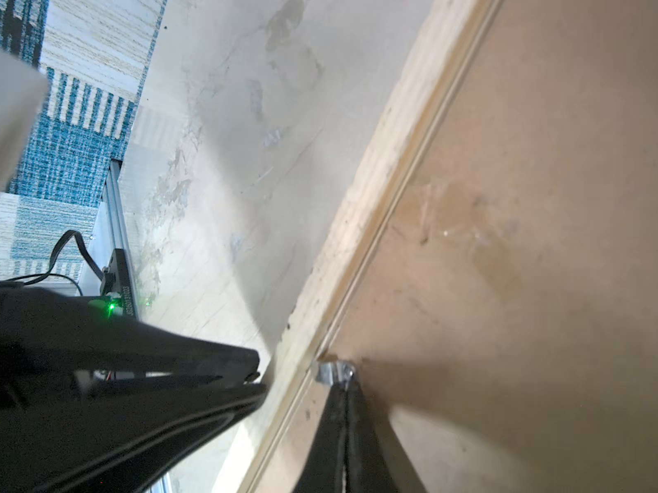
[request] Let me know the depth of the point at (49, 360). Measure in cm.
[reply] Approximately 9.3 centimeters.
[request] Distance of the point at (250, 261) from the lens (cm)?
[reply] Approximately 17.6 centimeters.
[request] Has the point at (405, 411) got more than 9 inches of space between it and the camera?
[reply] No.
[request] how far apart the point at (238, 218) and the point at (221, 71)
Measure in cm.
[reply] Approximately 13.0 centimeters.
